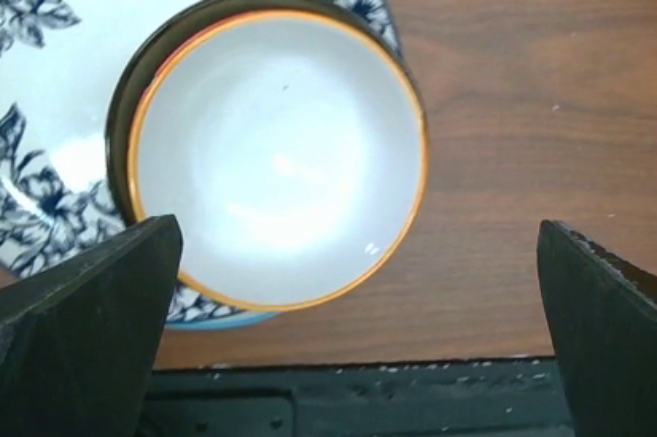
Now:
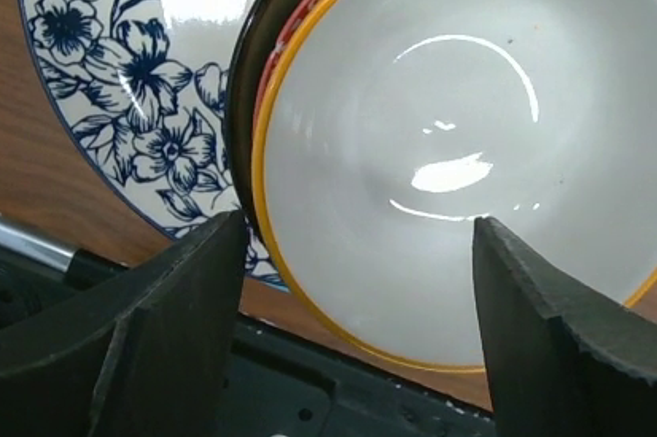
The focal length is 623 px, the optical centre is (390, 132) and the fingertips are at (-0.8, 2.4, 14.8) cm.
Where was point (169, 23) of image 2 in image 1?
[56, 167]
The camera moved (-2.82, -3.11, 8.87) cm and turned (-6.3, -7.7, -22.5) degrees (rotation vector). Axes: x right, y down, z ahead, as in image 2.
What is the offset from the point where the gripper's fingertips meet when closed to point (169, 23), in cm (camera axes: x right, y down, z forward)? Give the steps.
In image 1: (56, 167)
Lens distortion: small
Corrected for the turn = (56, 167) rotated by (6.3, 7.7, 22.5) degrees = (177, -9)
Parallax in y = -9 - 23 = -32 px
Pixels from centre = -9 - 132 = -141 px
Depth = (focal length * move down - pixels from centre * move ahead) / parallax = (623 * (-3.11) - (-141) * 8.87) / (-32) = (-1937.53 - (-1250.67)) / (-32) = -686.86 / (-32) = 21.5 cm
Right of the camera = (x - centre x) * depth / focal length = (169 - 390) * 21.5 / 623 = -7.6 cm
Down from the camera = (y - centre y) * depth / focal length = (23 - 132) * 21.5 / 623 = -3.8 cm
From the fingertips = (right, down, depth) - fingertips = (-7.6, -3.8, 21.5) - (-0.8, 2.4, 14.8) = (-6.8, -6.2, 6.7) cm
Between the fingers? no
